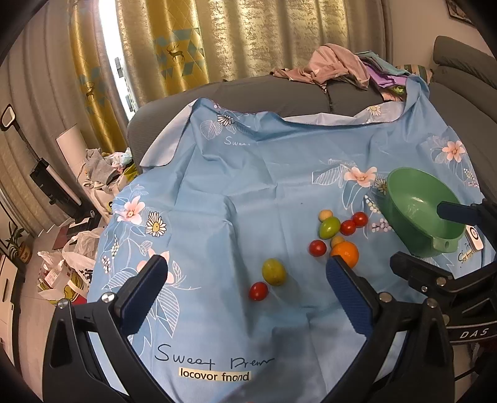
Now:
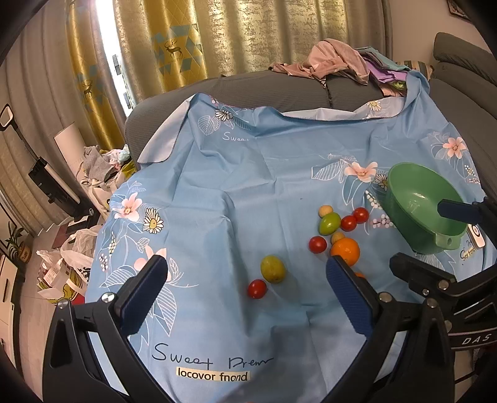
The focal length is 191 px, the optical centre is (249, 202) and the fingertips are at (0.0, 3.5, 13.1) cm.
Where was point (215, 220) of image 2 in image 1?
[217, 224]
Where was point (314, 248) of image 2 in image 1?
[314, 252]
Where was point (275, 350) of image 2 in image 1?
[276, 351]
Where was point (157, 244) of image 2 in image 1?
[160, 247]
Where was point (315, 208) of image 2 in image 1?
[315, 212]
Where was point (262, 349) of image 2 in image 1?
[263, 349]
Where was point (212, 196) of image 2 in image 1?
[214, 200]
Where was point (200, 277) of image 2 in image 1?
[203, 280]
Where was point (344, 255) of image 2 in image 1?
[344, 257]
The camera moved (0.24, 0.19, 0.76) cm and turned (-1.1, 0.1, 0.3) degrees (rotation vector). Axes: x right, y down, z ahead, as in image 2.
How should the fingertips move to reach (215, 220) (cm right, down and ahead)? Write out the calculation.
In image 1: (217, 224)
Lens distortion: small
Without the rotation = (217, 224) rotated by (1.1, -0.1, -0.3) degrees = (217, 220)
Shift in x = 217 - 215 = 2 px, too small to triangulate
Depth by eye ≈ 33.2 cm
Right of the camera = (x - centre x) * depth / focal length = (215 - 249) * 33.2 / 191 = -5.9 cm
Down from the camera = (y - centre y) * depth / focal length = (220 - 202) * 33.2 / 191 = 3.1 cm
From the fingertips = (right, down, depth) - fingertips = (-5.9, 3.1, 33.2) - (0.0, 3.5, 13.1) = (-5.9, -0.4, 20.1) cm
Between the fingers? no
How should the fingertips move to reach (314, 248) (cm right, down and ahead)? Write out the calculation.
In image 1: (314, 252)
Lens distortion: small
Without the rotation = (314, 252) rotated by (1.1, -0.1, -0.3) degrees = (314, 248)
Shift in x = 314 - 314 = 0 px, too small to triangulate
Depth by eye ≈ 28.3 cm
Right of the camera ≈ 10.3 cm
Down from the camera ≈ 7.3 cm
From the fingertips = (right, down, depth) - fingertips = (10.3, 7.3, 28.3) - (0.0, 3.5, 13.1) = (10.3, 3.8, 15.2) cm
Between the fingers? no
